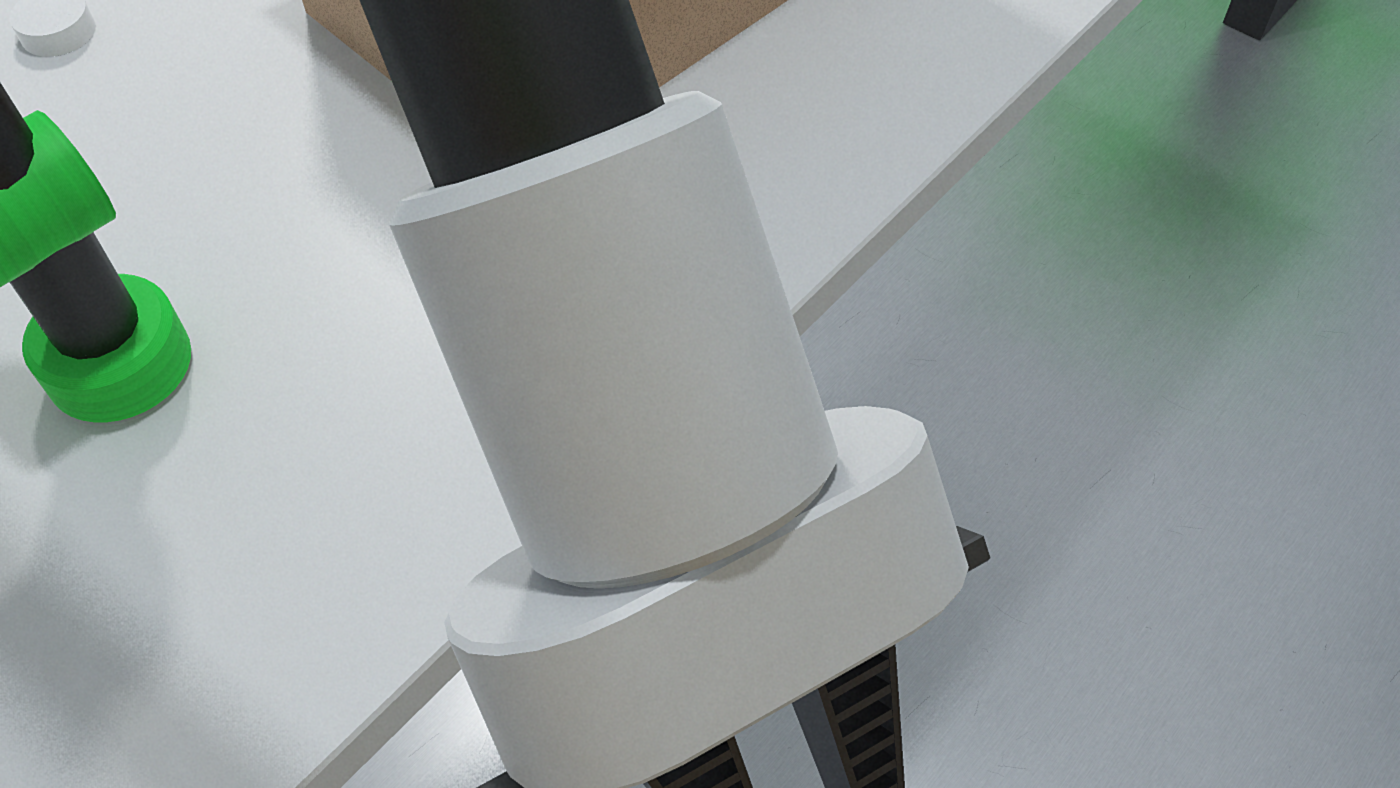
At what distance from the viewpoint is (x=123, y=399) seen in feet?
2.039

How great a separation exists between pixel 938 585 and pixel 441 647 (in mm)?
375

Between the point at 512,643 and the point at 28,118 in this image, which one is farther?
the point at 28,118

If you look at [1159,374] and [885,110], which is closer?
[885,110]

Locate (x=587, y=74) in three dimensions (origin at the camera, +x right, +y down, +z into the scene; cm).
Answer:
(-1.7, -4.8, 20.1)

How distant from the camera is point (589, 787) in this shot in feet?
0.708

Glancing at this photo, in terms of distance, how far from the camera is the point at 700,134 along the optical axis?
0.205 m

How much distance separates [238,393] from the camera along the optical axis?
0.645m

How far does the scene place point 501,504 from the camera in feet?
1.993

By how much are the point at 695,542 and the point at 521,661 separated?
0.110ft

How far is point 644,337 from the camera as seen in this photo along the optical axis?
0.201 meters

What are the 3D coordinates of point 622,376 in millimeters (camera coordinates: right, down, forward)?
(-12, -3, 202)

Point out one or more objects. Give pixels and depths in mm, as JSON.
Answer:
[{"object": "cap", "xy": [52, 25], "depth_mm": 776}]

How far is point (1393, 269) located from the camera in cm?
178.1

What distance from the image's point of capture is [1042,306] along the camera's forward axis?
175.3 centimetres

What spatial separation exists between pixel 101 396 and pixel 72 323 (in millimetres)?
39

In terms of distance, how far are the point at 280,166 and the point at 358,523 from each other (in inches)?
9.32

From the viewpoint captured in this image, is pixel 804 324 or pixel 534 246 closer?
pixel 534 246
